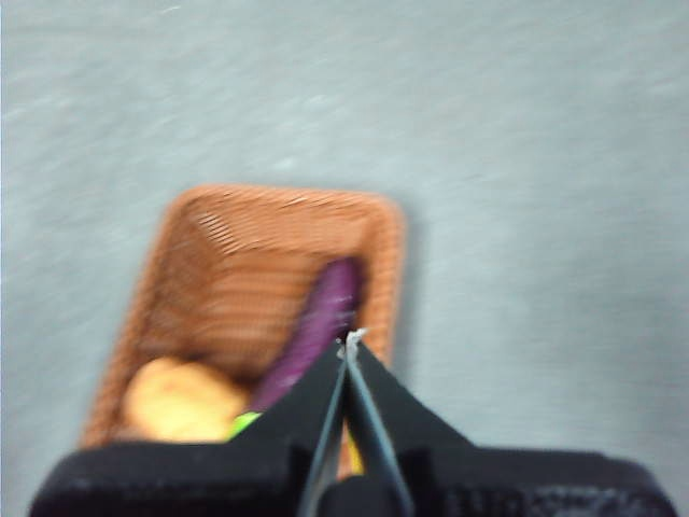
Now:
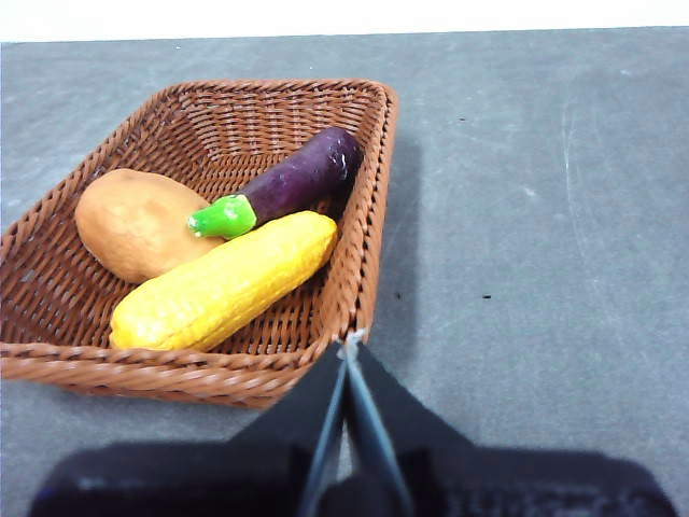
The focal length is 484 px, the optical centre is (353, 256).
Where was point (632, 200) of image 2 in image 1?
[609, 325]
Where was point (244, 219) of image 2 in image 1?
hidden
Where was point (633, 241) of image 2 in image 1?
[597, 381]
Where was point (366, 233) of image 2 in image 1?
hidden
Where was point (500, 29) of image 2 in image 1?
out of view
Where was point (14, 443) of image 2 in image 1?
out of view
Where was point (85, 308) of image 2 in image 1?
hidden
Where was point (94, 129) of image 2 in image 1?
[111, 179]
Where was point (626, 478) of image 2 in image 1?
on the gripper
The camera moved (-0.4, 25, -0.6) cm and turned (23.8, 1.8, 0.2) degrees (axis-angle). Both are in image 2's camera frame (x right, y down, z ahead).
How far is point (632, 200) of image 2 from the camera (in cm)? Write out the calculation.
Same point in image 1: (609, 325)
Lens distortion: small
With the camera's turn undone = (609, 325) rotated by (-23.8, -1.8, -0.2) degrees = (630, 553)
Parallax in y = 553 - 200 = 353 px
Pixels from centre = 553 - 256 = 297 px
Depth = (focal length × move down - pixels from centre × move ahead) / parallax = (484 × 25 - 297 × (-0.6)) / 353 = (12100 - (-178.2)) / 353 = 12278.2 / 353 = 34.8 cm
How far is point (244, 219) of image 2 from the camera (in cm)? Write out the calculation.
Same point in image 1: hidden, so can't triangulate
Estimated depth ≈ 25.3 cm
